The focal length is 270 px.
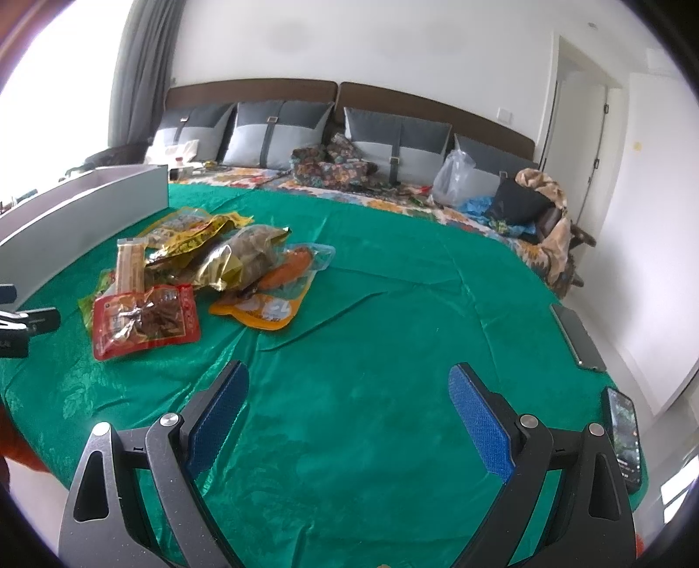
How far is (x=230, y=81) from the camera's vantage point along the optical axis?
120.8cm

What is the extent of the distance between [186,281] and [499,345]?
1.193 ft

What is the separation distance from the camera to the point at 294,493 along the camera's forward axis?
12.4 centimetres

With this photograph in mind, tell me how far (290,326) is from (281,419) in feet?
0.323

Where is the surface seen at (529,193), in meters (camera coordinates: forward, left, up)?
(1.035, -0.906, 0.465)

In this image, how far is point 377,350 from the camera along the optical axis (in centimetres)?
24.3

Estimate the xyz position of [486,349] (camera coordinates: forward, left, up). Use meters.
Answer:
(0.266, -0.159, -0.068)

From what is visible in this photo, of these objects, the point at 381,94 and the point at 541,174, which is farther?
the point at 381,94

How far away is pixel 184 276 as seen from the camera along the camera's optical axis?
26.3 cm

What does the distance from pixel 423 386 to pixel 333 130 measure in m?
1.438

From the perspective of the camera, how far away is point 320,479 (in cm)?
13.6

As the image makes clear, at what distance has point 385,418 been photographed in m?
0.182

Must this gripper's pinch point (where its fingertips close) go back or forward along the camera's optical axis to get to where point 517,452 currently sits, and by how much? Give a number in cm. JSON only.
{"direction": "back", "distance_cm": 7.6}

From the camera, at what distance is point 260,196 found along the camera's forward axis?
59.2 centimetres

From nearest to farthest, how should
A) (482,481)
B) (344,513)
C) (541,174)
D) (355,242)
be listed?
(344,513) → (482,481) → (355,242) → (541,174)

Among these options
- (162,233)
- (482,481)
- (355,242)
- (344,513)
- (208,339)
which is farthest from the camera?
(355,242)

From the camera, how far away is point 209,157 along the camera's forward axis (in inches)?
49.98

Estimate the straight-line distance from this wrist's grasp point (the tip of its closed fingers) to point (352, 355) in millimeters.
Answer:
107

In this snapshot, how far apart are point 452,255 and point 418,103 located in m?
1.226

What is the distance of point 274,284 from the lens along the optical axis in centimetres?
28.5

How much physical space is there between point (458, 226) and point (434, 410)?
90.2 cm

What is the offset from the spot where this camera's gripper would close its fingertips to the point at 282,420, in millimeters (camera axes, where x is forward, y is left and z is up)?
(38, 45, -56)

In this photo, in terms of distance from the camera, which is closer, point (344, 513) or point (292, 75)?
point (344, 513)

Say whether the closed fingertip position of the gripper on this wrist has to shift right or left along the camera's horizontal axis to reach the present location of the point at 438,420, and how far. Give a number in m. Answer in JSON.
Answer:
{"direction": "right", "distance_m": 0.072}

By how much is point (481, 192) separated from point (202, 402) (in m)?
1.450

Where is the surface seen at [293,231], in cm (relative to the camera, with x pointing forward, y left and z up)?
(44.0, 8.7, 9.5)

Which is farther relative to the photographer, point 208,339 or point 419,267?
point 419,267
